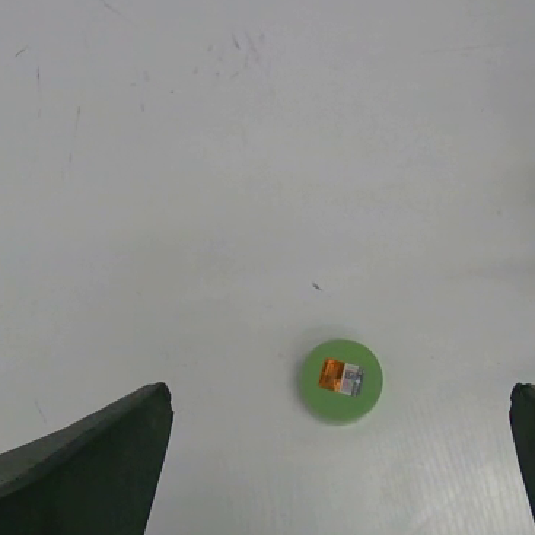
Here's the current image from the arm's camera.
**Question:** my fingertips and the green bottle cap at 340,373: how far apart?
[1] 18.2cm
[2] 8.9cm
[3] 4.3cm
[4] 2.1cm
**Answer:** 1

